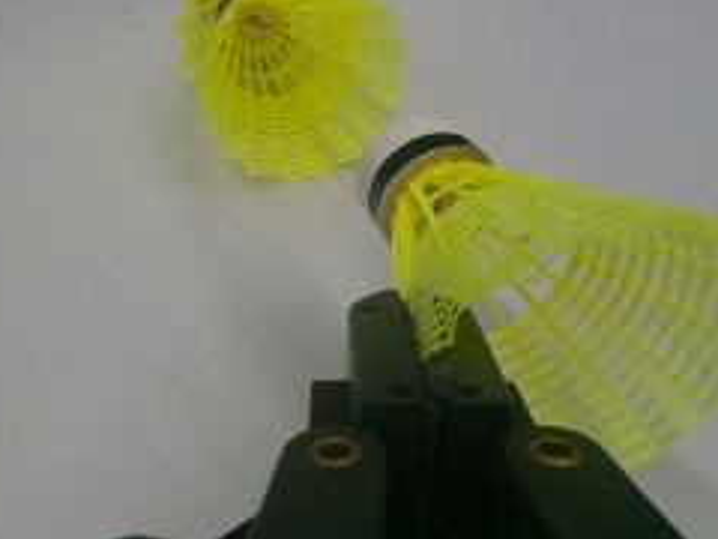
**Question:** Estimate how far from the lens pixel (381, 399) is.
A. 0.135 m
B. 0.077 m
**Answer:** B

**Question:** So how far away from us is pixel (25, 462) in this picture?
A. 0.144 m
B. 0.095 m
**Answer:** A

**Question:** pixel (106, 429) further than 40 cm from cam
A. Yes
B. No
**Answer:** B

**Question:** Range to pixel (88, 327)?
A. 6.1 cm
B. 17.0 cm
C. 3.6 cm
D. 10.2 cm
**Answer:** B

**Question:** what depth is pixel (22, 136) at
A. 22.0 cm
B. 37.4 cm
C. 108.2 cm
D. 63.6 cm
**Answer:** A

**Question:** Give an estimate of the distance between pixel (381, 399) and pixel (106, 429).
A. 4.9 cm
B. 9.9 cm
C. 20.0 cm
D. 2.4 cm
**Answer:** B

